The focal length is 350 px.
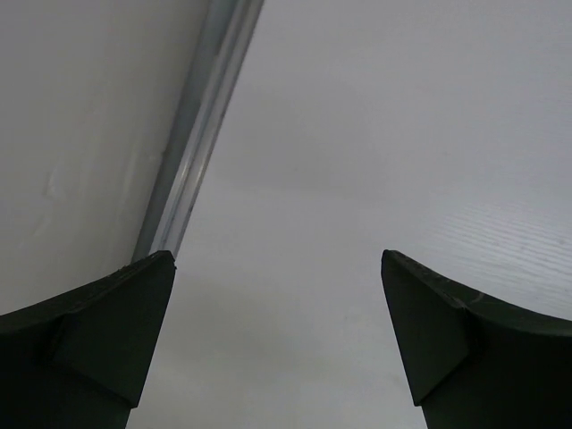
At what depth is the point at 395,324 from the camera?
0.433 ft

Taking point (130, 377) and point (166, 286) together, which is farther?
point (166, 286)

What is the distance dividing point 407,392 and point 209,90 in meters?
0.426

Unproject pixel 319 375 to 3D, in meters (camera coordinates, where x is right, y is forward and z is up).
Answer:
(0.031, 0.344, -0.154)

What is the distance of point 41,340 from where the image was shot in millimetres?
72

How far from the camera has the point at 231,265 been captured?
37.9cm

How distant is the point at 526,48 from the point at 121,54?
1.359ft

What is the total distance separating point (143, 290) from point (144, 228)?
1.216 ft

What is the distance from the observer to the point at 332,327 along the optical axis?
1.145 feet

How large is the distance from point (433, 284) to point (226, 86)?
37.8 cm

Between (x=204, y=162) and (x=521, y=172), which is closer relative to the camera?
(x=521, y=172)

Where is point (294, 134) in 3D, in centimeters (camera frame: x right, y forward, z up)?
(0.7, 38.8, 9.4)

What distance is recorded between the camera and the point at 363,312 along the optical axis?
34.5cm

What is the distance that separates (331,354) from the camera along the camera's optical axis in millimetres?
345

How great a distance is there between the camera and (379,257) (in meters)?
0.350

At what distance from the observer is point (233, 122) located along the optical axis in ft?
1.328

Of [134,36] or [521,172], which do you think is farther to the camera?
[134,36]
